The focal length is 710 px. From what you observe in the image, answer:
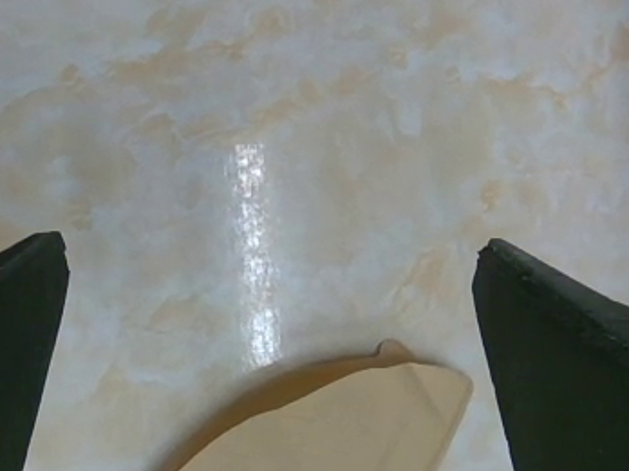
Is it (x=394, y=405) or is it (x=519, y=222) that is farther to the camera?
(x=519, y=222)

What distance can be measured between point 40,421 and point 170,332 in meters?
0.055

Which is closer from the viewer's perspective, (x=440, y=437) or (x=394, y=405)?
(x=394, y=405)

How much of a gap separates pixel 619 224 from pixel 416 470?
0.161 metres

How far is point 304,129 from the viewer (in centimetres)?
28.4

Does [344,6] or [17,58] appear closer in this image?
[17,58]

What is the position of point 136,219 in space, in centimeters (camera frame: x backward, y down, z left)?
(-25.7, -0.6, 6.6)

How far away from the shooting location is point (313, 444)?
0.937 feet

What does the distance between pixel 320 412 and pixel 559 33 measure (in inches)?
8.29

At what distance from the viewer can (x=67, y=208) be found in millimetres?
245

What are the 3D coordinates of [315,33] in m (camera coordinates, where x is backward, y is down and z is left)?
(-0.282, -0.082, 0.000)

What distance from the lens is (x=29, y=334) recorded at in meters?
0.128

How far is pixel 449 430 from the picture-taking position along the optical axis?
327 millimetres

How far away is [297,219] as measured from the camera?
28.7cm

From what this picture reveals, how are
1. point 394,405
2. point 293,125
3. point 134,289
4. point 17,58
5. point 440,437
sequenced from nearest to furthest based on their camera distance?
point 17,58
point 134,289
point 293,125
point 394,405
point 440,437

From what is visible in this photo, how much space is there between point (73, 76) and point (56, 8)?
0.081ft

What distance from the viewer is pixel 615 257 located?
1.214ft

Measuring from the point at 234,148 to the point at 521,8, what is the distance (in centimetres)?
15.8

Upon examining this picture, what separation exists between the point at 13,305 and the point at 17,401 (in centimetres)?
1.7

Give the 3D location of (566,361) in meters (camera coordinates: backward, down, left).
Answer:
(-0.108, 0.018, -0.036)

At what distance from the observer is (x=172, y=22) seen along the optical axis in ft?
0.837

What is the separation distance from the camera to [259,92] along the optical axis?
0.274 meters

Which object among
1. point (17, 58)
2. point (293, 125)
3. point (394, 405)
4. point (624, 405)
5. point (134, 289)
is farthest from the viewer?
point (394, 405)
